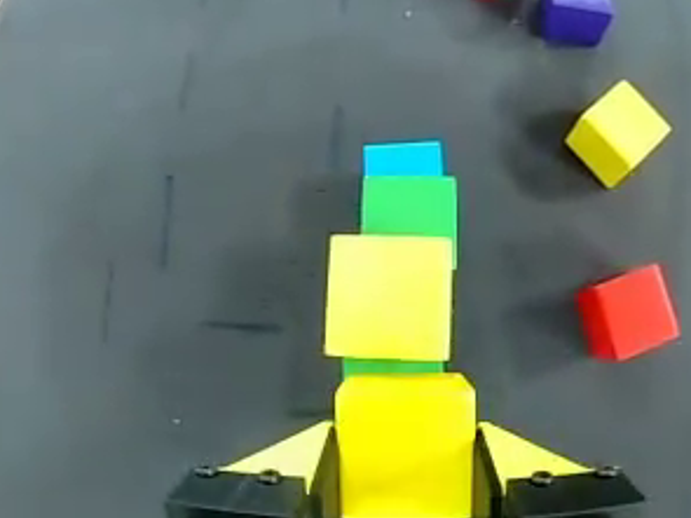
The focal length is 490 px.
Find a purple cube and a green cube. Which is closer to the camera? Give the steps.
Purple cube: pixel (577, 10), depth ≈ 20.2 cm
Green cube: pixel (399, 207), depth ≈ 15.4 cm
Compare the depths: 15.4 < 20.2
Closer to the camera: green cube
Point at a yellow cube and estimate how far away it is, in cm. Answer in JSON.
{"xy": [624, 127], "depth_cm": 18.7}
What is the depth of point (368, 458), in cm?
10.6
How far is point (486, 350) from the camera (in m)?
0.203
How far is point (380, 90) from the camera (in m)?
0.227
